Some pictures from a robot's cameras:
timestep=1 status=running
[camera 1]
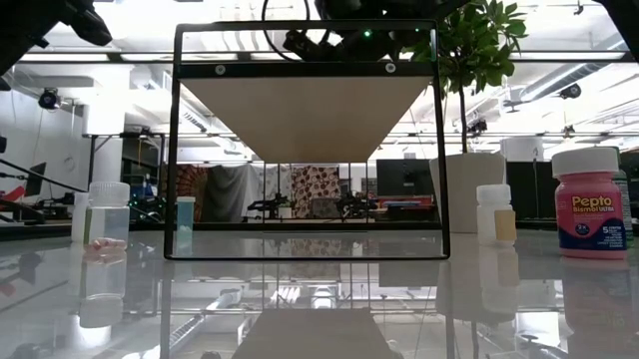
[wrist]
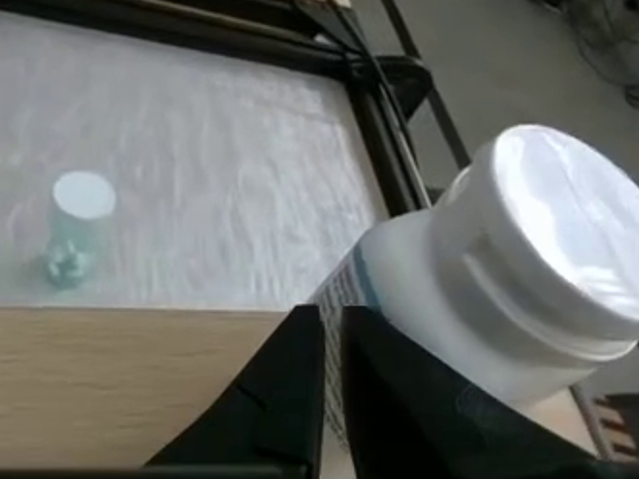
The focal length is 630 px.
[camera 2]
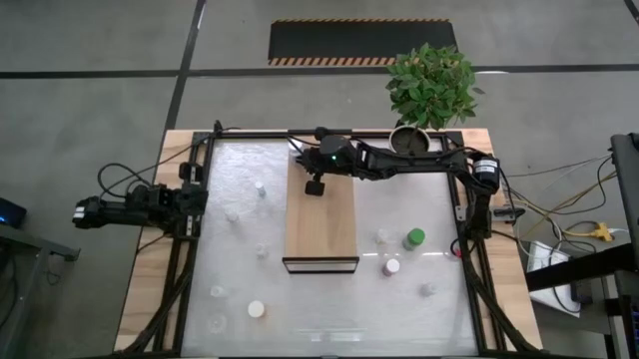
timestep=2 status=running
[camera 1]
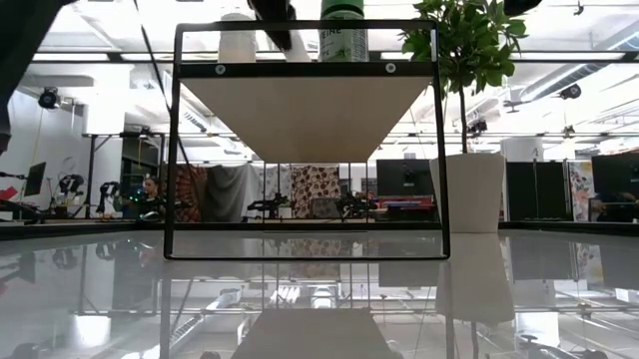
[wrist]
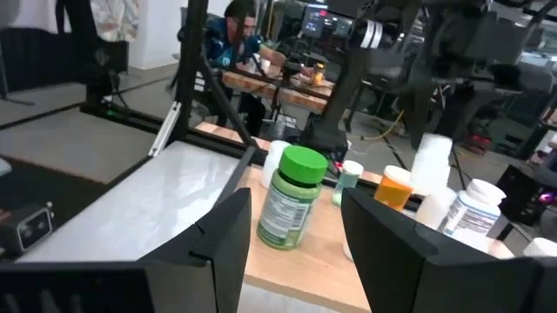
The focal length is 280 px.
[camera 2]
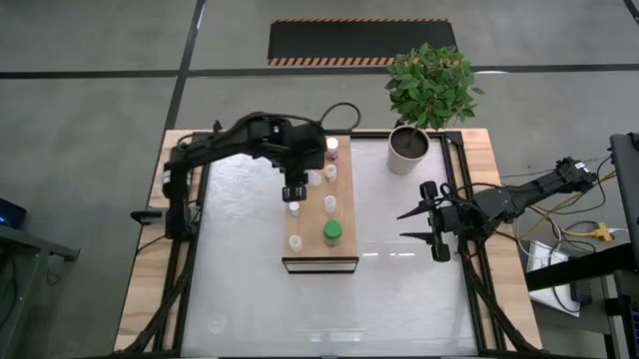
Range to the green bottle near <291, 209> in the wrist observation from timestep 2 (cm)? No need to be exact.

26

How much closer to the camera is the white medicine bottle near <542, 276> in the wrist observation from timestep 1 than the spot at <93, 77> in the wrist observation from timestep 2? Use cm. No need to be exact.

62

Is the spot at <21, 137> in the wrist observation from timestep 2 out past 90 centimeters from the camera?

Yes

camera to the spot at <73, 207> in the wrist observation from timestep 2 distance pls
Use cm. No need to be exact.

45

